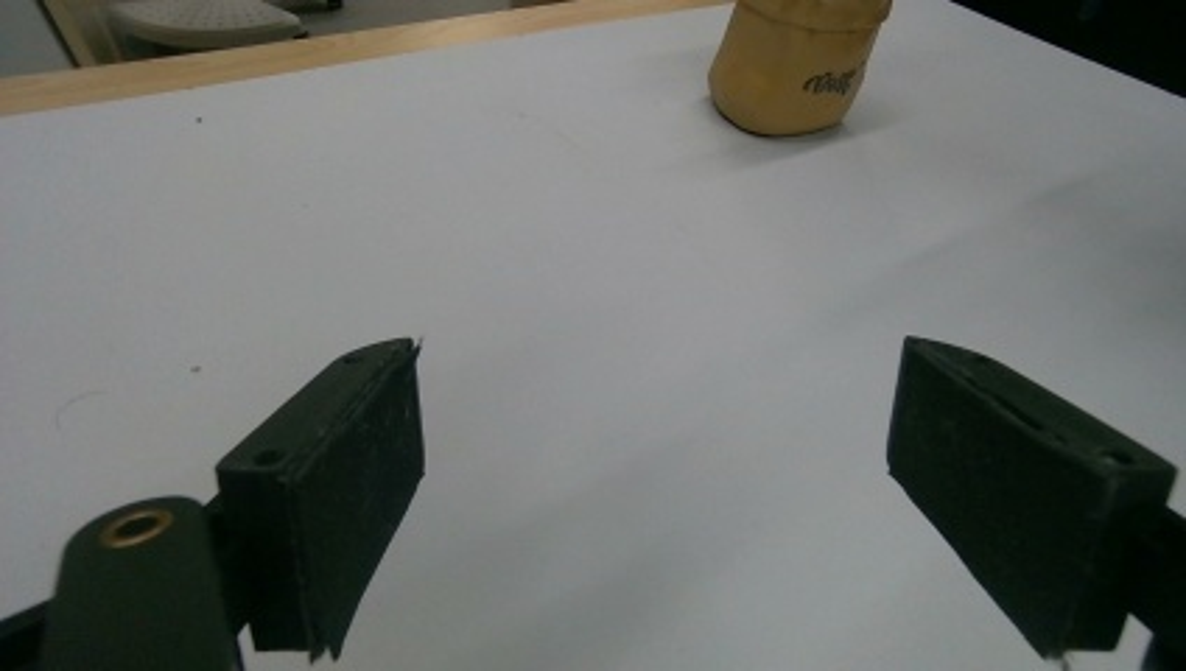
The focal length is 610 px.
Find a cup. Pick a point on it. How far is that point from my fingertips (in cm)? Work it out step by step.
Where the fingertips would meet: pixel (645, 376), depth ≈ 11.4 cm
Cup: pixel (792, 68), depth ≈ 31.1 cm
Ahead = object depth − fingertip depth = 31.1 − 11.4 = 19.7 cm
Right of the fingertips ≈ 9.3 cm
Down from the fingertips ≈ -14.5 cm
Total distance = √(ahead² + right² + down²) = √(19.7² + 9.3² + (-14.5)²) = 26.2 cm
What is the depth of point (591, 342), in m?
0.23
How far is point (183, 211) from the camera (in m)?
0.26
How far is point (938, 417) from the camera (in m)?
0.09
